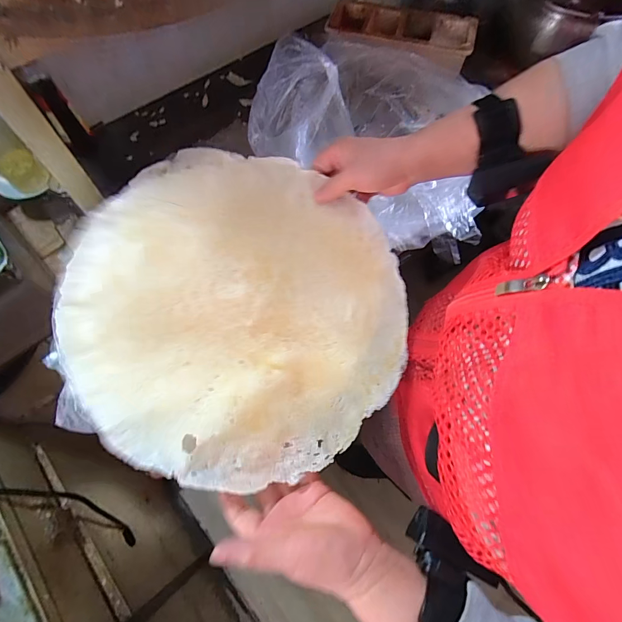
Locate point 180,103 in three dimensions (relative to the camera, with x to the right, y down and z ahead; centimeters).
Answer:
(-27.7, -44.0, 74.2)

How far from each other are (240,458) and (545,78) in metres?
0.442

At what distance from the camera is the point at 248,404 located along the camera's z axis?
13.38 inches

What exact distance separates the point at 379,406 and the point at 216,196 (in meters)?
0.294

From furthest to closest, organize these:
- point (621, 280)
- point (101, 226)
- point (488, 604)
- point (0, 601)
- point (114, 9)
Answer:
point (0, 601), point (101, 226), point (114, 9), point (488, 604), point (621, 280)

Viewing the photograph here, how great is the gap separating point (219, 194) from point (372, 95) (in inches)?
18.60

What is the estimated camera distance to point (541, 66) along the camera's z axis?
323mm

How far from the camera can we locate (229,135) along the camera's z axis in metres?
0.712

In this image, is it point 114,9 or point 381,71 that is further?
point 381,71

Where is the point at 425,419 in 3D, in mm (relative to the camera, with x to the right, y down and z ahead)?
(114, 108, 348)

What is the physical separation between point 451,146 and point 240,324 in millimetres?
280

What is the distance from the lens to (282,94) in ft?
1.878

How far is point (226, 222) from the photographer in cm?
39.9

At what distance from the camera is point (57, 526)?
0.564 metres

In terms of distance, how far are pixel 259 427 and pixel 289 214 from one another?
0.780 feet

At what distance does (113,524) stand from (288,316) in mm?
635

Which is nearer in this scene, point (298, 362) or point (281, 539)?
point (281, 539)

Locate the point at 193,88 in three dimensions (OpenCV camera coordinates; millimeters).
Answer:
(-253, -478, 752)

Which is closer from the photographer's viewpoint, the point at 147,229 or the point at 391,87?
the point at 147,229

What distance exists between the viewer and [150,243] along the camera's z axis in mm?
372

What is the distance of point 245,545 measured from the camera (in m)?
0.258

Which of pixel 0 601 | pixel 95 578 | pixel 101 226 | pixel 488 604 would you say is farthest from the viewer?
pixel 95 578

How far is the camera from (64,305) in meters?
0.357
